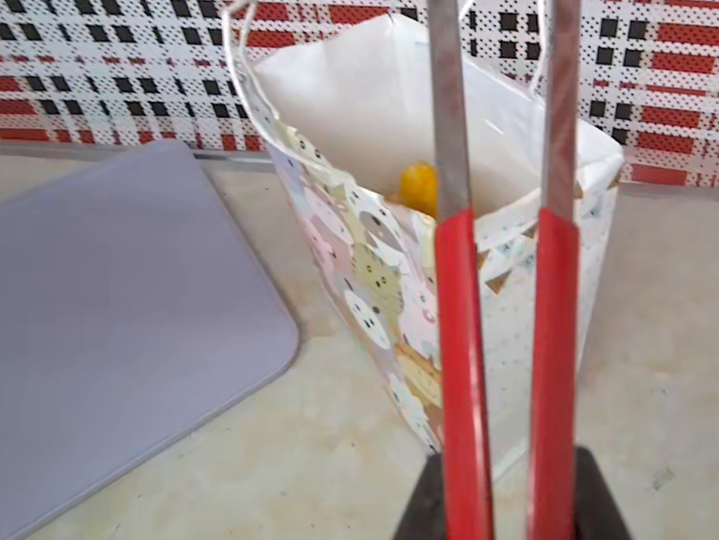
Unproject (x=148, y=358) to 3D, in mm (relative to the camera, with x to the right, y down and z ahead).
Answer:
(-176, 68, 602)

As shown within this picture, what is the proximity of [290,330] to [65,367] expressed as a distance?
7.56 inches

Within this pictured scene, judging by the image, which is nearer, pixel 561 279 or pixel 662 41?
pixel 561 279

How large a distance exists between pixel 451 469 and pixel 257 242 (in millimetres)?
613

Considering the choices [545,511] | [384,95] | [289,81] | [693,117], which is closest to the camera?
[545,511]

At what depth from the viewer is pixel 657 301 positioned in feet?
1.741

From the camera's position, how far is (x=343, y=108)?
428 millimetres

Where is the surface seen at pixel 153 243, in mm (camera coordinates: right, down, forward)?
(-208, -33, 697)

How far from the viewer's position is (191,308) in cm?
63.0

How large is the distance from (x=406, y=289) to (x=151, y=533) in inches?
11.34

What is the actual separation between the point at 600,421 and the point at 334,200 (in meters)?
0.292

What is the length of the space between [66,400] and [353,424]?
24.6cm

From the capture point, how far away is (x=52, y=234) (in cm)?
73.3

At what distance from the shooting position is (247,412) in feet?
1.802

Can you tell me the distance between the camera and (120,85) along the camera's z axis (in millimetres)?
795

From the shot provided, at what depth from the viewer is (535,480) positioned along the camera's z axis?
0.233ft

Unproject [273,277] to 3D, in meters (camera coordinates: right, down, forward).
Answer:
(-0.079, 0.003, 0.638)

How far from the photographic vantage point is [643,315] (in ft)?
1.718

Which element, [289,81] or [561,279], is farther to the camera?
[289,81]

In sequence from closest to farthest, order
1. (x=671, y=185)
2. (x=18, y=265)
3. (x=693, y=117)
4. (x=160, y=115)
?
1. (x=693, y=117)
2. (x=671, y=185)
3. (x=18, y=265)
4. (x=160, y=115)

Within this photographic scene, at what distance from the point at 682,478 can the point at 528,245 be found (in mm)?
264

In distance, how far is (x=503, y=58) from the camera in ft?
2.026

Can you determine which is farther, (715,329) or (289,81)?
(715,329)
